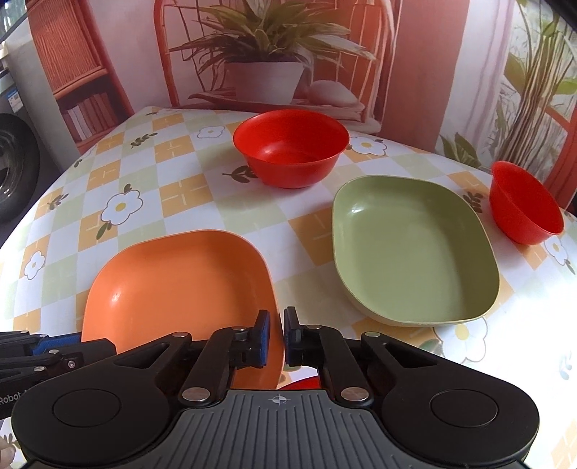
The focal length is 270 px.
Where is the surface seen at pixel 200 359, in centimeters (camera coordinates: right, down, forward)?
(-2.2, 3.2, 7.3)

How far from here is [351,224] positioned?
226 millimetres

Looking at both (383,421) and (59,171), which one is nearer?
(383,421)

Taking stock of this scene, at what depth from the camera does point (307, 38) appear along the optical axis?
1.098ft

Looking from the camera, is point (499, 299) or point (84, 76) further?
point (84, 76)

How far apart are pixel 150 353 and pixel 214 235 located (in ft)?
0.385

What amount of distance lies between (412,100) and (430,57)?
94mm

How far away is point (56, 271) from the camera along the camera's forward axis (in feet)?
0.756

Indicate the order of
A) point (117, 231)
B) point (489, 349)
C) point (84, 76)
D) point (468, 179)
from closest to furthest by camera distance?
point (489, 349) → point (117, 231) → point (468, 179) → point (84, 76)

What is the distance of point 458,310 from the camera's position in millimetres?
179

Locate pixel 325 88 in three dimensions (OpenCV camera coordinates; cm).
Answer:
(8.8, -29.0, 41.3)

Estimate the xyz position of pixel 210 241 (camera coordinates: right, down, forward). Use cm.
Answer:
(-4.6, -0.7, 18.8)

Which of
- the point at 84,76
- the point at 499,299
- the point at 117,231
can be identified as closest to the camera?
the point at 499,299

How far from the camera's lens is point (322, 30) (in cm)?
31.6

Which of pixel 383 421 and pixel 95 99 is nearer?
pixel 383 421

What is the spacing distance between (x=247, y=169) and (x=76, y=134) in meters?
0.586

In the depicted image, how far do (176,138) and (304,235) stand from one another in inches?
10.45

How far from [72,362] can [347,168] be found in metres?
0.320

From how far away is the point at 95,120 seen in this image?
512 mm

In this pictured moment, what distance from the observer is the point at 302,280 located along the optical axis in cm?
21.4

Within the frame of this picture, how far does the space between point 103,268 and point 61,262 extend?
5.35 inches

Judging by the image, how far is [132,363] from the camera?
0.228 feet

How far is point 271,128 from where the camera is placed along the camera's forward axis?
0.962ft
